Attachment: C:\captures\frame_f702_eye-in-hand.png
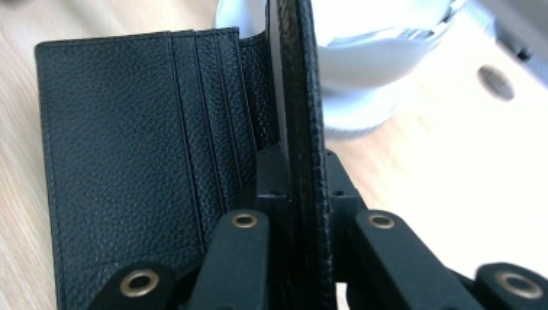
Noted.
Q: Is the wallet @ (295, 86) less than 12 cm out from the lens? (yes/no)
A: Yes
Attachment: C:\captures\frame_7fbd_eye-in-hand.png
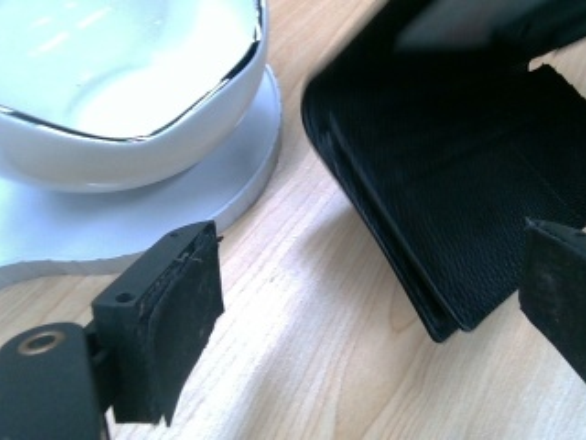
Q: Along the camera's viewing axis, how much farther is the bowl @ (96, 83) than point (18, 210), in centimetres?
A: 3 cm
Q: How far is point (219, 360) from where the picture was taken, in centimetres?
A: 17 cm
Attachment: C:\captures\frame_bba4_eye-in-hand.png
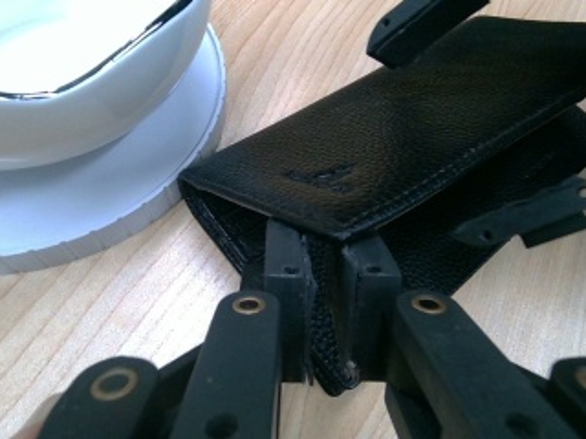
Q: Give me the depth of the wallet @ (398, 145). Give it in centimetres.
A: 11 cm
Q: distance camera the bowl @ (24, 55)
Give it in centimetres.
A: 16 cm
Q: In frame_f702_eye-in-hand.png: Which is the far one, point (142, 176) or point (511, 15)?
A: Point (511, 15)
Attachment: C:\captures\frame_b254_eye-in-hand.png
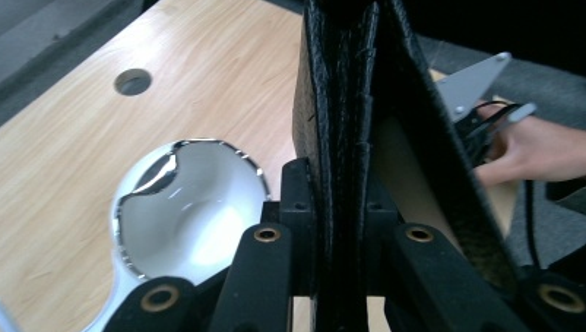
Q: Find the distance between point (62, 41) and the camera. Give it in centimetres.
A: 128 cm
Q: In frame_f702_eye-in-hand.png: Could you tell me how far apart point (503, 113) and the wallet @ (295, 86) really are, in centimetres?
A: 35 cm
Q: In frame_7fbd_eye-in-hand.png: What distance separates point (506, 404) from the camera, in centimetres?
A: 16 cm
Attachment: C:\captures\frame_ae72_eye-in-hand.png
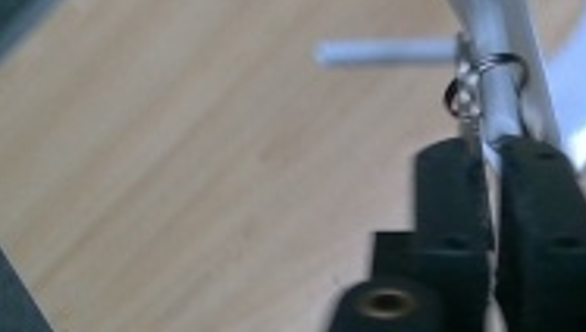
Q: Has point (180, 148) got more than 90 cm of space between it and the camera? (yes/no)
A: No
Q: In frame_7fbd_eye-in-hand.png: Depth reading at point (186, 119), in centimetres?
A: 14 cm
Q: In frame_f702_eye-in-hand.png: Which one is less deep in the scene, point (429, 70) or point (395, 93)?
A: Point (395, 93)
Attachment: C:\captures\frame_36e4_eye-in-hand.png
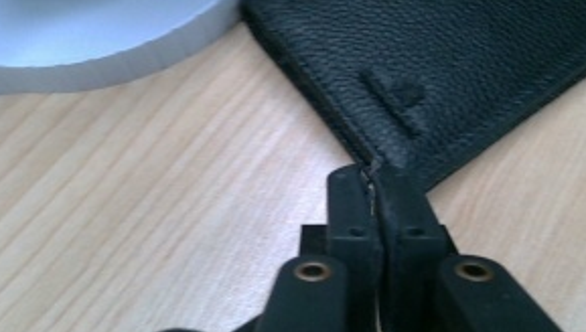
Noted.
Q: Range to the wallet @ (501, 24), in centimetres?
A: 15 cm
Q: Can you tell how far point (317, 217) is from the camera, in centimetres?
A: 14 cm
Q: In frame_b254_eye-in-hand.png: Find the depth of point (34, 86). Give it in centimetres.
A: 116 cm
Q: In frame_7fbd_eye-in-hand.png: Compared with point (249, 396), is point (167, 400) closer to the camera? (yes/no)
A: Yes
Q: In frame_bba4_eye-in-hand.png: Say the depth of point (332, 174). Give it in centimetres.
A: 10 cm
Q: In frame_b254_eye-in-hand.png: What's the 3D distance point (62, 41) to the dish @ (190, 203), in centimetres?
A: 137 cm
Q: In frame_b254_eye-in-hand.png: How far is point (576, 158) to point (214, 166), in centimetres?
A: 34 cm
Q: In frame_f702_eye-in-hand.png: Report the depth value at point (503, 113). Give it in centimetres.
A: 33 cm
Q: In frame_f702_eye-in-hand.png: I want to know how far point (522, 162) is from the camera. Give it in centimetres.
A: 30 cm
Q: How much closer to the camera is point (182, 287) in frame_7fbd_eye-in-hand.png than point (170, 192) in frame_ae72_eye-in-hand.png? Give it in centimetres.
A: 33 cm
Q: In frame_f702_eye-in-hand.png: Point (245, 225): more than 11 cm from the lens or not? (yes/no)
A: No
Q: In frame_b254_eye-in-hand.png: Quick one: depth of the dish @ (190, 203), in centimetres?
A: 34 cm
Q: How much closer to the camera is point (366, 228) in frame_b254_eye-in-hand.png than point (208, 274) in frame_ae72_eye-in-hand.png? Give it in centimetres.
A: 32 cm
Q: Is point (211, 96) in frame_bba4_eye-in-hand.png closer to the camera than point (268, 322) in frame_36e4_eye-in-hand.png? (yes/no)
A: No
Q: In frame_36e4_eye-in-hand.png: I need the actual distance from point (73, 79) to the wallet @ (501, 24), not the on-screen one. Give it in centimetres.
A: 15 cm
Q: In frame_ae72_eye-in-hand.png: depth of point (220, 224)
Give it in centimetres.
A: 40 cm
